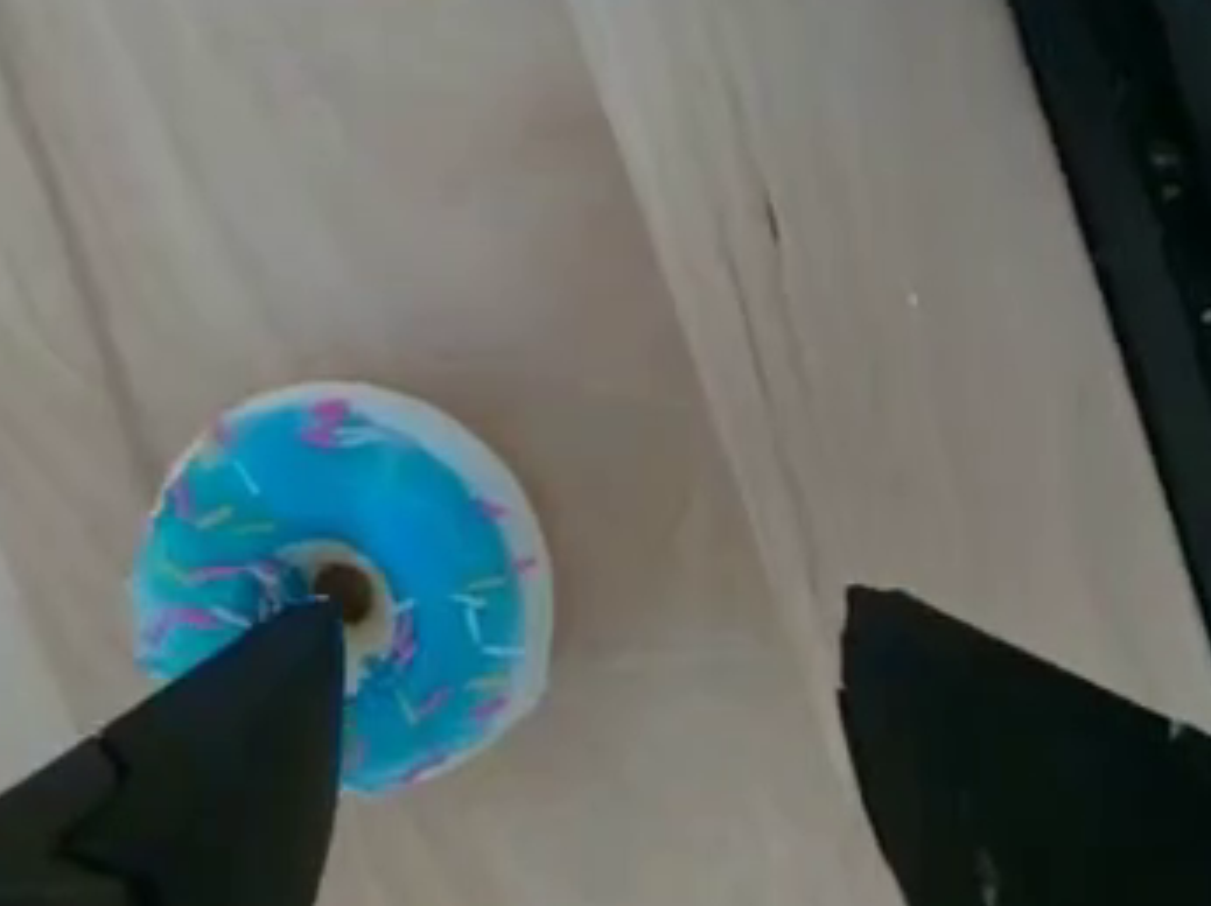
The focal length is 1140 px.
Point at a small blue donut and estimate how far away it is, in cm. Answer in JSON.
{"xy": [334, 477], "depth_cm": 12.1}
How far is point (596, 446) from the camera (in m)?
0.133
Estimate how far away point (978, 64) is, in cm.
12.0
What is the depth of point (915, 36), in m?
0.120
